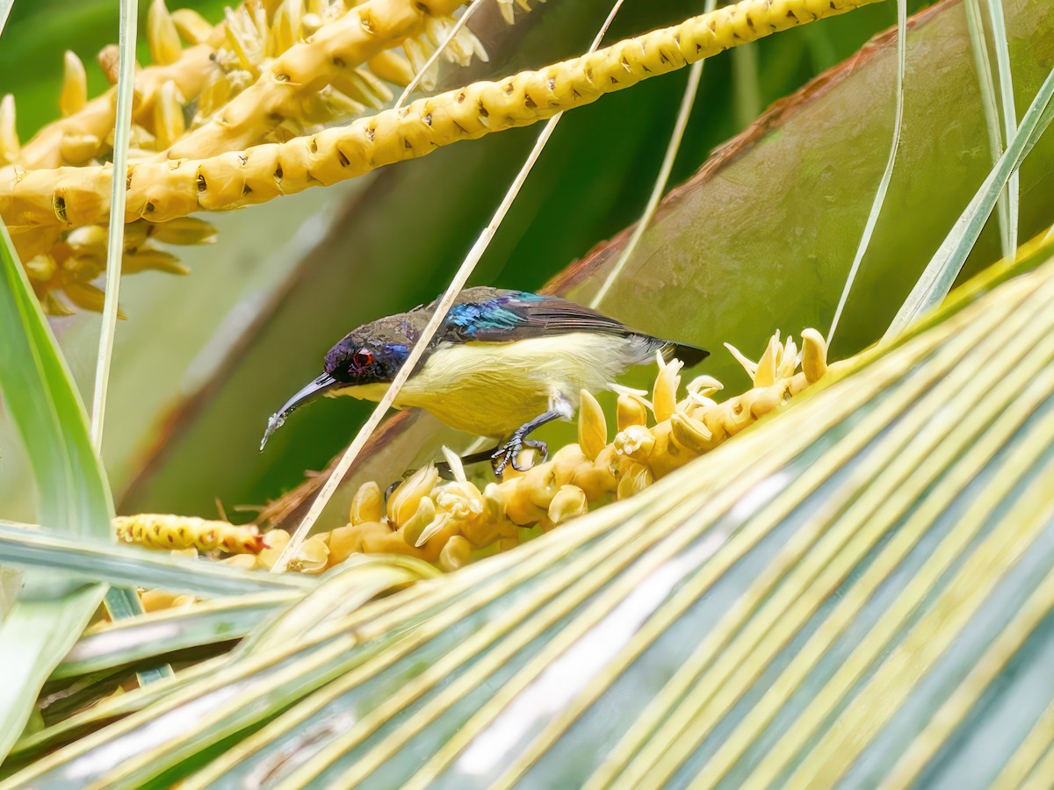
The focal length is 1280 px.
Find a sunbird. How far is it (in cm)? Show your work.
Pixel: (488, 363)
Endpoints: (270, 420), (706, 351)
Apparent span = sqrt((706 - 270)**2 + (420 - 351)**2) = 441 px
Actual span ~ 10.8 cm
Distance = focal length * actual span / apparent span = 1280 * 10.8 / 441 = 31.3 cm
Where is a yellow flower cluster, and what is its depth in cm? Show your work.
Pixel: (529, 491)
Endpoints: (144, 597), (824, 370)
Apparent span = sqrt((824 - 144)**2 + (597 - 370)**2) = 717 px
Actual span ~ 13.5 cm
Distance = focal length * actual span / apparent span = 1280 * 13.5 / 717 = 24.1 cm
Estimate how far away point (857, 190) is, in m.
0.289
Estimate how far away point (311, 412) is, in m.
0.321
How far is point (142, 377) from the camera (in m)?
0.319
